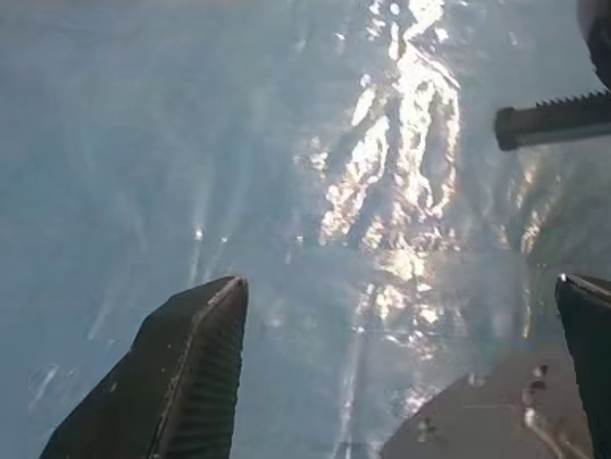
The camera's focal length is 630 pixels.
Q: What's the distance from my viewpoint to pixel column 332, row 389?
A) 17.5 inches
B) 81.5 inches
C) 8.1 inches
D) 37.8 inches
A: C
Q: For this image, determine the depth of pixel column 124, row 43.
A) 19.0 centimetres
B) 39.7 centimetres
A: B
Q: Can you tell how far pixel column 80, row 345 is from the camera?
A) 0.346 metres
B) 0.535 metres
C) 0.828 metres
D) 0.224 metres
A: D
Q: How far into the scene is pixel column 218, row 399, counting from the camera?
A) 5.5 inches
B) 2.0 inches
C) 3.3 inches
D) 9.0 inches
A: C
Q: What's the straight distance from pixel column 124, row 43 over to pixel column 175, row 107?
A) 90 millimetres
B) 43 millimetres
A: A
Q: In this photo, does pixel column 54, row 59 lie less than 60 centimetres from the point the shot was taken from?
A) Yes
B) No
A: A
